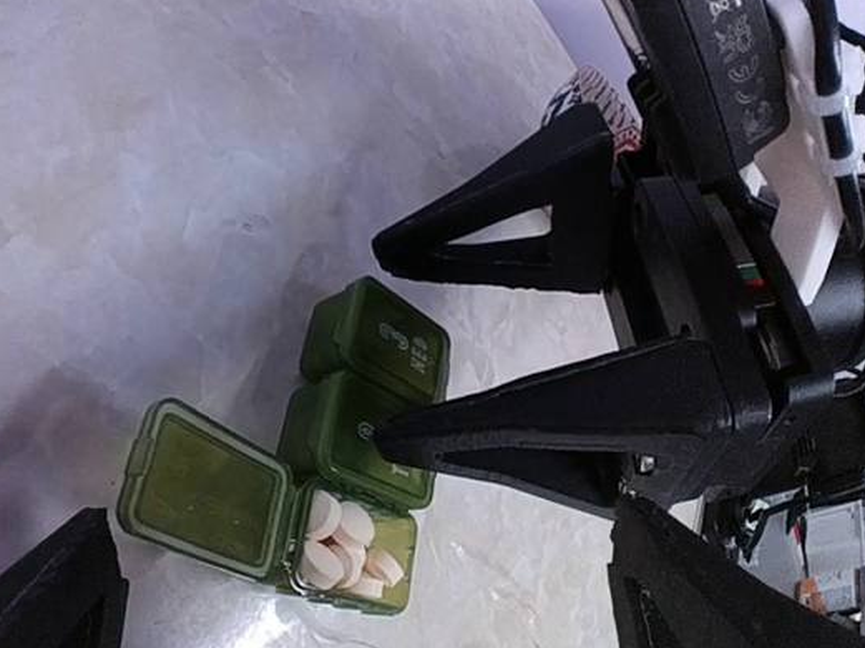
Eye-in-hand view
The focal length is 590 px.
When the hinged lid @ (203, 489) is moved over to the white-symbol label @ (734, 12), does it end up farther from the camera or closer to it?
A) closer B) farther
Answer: A
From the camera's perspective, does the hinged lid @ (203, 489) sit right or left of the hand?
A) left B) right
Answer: A
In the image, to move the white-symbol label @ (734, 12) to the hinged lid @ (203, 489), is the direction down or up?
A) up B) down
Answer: B
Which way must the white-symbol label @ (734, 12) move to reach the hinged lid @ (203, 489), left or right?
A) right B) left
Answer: B
